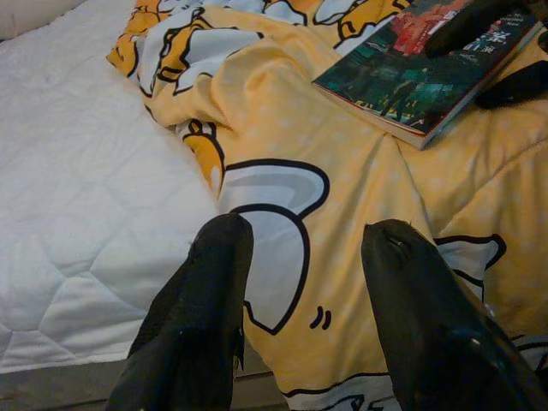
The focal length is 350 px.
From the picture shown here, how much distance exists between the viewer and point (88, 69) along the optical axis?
2.476ft

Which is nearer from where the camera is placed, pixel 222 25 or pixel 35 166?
pixel 222 25

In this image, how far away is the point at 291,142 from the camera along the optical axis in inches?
12.50

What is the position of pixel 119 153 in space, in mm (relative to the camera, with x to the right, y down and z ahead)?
(-222, -75, 495)

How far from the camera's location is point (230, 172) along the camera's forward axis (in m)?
0.319

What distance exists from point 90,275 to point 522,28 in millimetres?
523

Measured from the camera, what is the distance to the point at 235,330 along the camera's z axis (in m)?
0.079

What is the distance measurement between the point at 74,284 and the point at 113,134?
9.33 inches

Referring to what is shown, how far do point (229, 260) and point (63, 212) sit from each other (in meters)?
0.476

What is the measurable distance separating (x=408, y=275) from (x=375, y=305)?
0.064 feet

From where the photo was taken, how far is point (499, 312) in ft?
1.139

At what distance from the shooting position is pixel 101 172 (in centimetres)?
48.5

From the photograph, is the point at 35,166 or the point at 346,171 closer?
the point at 346,171

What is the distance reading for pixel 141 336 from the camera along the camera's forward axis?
0.204 ft

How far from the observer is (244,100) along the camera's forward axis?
36.0 cm

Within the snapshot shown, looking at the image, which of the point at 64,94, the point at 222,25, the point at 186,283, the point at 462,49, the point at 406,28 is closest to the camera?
the point at 186,283

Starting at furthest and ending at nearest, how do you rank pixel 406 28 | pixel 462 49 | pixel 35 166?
pixel 35 166 → pixel 406 28 → pixel 462 49

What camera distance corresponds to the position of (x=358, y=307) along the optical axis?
0.956ft

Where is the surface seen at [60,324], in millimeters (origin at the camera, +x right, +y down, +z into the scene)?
(-263, 145, 424)

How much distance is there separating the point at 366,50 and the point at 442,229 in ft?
0.722

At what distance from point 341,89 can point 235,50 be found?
0.514 ft

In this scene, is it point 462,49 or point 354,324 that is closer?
point 354,324

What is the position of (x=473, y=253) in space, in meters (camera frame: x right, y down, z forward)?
(0.175, 0.042, 0.303)
